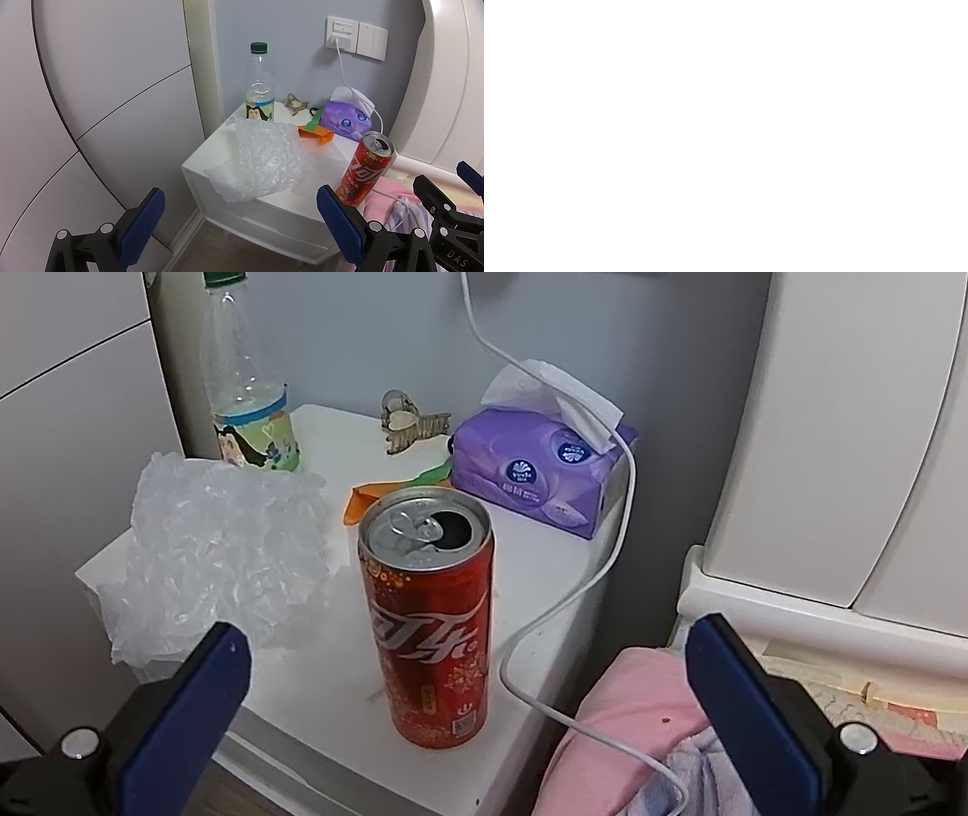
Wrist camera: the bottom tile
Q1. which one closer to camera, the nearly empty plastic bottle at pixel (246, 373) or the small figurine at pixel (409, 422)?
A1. The nearly empty plastic bottle

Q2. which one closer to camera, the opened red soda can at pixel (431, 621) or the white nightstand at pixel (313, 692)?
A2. The opened red soda can

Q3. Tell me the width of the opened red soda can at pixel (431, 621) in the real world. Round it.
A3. Roughly 5 cm

